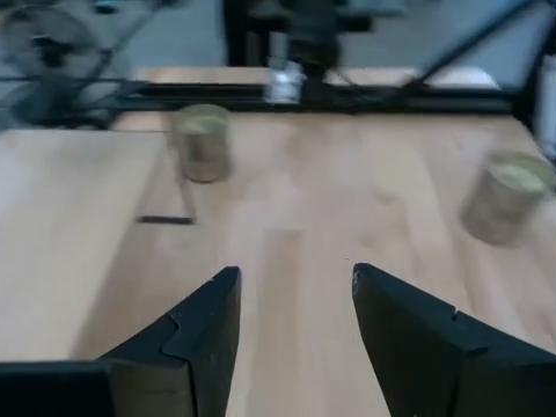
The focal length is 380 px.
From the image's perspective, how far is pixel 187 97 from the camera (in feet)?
2.406

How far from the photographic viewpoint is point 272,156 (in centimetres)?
62.0

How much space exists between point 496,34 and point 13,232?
2.358 feet

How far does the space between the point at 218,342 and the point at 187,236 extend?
17.23 inches

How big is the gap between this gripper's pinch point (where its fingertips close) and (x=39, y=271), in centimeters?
25.2

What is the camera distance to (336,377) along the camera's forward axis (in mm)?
371

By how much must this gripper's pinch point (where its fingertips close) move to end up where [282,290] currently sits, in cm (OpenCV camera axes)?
(0.0, 7.6, 33.1)

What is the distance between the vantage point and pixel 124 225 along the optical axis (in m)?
0.311

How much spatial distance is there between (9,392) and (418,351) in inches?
2.55

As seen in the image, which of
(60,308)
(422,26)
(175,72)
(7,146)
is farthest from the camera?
(422,26)

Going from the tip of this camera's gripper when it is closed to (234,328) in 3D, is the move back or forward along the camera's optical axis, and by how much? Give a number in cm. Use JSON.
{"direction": "back", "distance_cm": 1.9}

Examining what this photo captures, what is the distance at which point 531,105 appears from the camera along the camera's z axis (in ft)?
2.201

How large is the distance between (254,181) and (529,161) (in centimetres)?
35.9

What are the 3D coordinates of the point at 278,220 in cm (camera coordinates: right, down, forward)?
(0.0, 1.7, 51.8)

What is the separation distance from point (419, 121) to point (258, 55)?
1.680 feet

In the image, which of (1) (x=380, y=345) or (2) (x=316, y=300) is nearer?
(1) (x=380, y=345)

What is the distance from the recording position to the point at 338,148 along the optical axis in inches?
24.97

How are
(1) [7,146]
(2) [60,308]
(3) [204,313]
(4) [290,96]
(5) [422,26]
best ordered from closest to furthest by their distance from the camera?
(3) [204,313] → (2) [60,308] → (1) [7,146] → (4) [290,96] → (5) [422,26]

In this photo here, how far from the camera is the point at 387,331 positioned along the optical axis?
0.277ft

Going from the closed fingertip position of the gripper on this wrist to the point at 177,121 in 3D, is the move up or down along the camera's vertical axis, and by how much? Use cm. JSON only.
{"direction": "up", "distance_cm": 14.5}

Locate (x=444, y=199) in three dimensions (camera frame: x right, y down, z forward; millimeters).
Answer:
(237, -12, 547)

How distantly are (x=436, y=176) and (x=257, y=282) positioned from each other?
0.326m

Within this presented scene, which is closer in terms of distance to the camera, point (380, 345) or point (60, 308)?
point (380, 345)

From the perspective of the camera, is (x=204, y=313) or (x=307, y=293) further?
(x=307, y=293)

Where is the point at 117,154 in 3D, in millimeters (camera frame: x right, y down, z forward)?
(-166, -56, 378)

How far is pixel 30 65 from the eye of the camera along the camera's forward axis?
2186 mm

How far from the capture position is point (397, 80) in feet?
2.587
